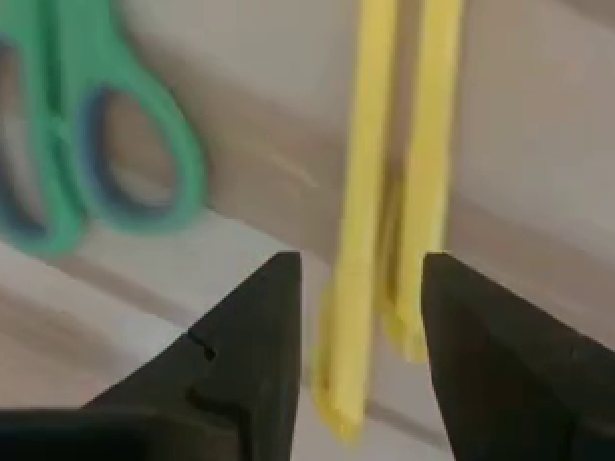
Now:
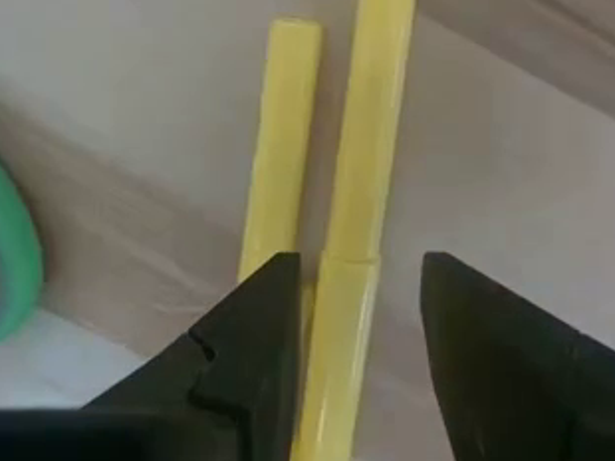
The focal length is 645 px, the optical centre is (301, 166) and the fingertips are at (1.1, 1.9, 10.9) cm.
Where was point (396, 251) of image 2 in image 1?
[467, 148]
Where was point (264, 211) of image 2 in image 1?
[361, 124]
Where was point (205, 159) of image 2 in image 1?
[317, 82]
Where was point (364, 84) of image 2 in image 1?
[432, 26]
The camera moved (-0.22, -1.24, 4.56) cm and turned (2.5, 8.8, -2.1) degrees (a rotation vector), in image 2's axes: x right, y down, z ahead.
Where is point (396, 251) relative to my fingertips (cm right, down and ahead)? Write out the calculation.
Same point in image 1: (467, 148)
Lens distortion: small
With the camera's turn undone = (467, 148) rotated by (-2.5, -8.8, 2.1) degrees = (365, 180)
Disparity in y = 180 − 251 = -71 px
Pixels from centre = 180 − 166 = 14 px
Depth = (focal length × move down − pixels from centre × move ahead) ÷ disparity = (645 × (-1.24) − 14 × 4.56) ÷ (-71) = (-799.8 − 63.84) ÷ (-71) = -863.64 ÷ (-71) = 12.2 cm
Right of the camera = (x − centre x) × depth ÷ focal length = (396 − 301) × 12.2 ÷ 645 = 1.8 cm
Down from the camera = (y − centre y) × depth ÷ focal length = (251 − 166) × 12.2 ÷ 645 = 1.6 cm
From the fingertips = (right, down, depth) − fingertips = (1.8, 1.6, 12.2) − (1.1, 1.9, 10.9) = (0.7, -0.3, 1.3) cm
Would the fingertips close on that exact spot? maybe
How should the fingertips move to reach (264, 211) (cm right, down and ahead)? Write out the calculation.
Same point in image 1: (361, 124)
Lens distortion: small
With the camera's turn undone = (361, 124) rotated by (-2.5, -8.8, 2.1) degrees = (263, 153)
Disparity in y = 153 − 211 = -58 px
Pixels from centre = 153 − 166 = -13 px
Depth = (focal length × move down − pixels from centre × move ahead) ÷ disparity = (645 × (-1.24) − (-13) × 4.56) ÷ (-58) = (-799.8 − (-59.28)) ÷ (-58) = -740.52 ÷ (-58) = 12.8 cm
Right of the camera = (x − centre x) × depth ÷ focal length = (264 − 301) × 12.8 ÷ 645 = -0.7 cm
Down from the camera = (y − centre y) × depth ÷ focal length = (211 − 166) × 12.8 ÷ 645 = 0.9 cm
From the fingertips = (right, down, depth) − fingertips = (-0.7, 0.9, 12.8) − (1.1, 1.9, 10.9) = (-1.8, -1.0, 1.9) cm
Would the fingertips close on that exact spot? no
